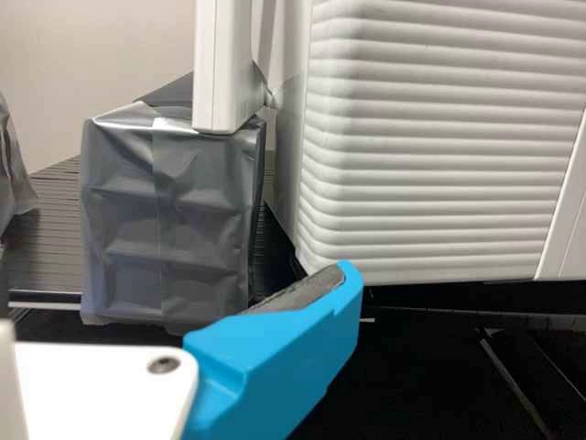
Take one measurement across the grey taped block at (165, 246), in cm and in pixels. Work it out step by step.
Physical size ≈ 12.8 cm
Edge pixels: (161, 325), (175, 103)
Size in pixels = √((175 - 161)² + (325 - 103)²) = 222 px
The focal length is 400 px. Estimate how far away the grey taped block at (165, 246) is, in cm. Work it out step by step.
Distance from the camera = focal length · physical size / size in pixels = 400 · 12.8 / 222 = 23.1 cm
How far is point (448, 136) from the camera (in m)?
0.182
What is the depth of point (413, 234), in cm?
19.6
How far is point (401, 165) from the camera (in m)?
0.185
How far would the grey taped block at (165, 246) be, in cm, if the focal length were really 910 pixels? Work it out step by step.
Distance from the camera = focal length · physical size / size in pixels = 910 · 12.8 / 222 = 52.5 cm
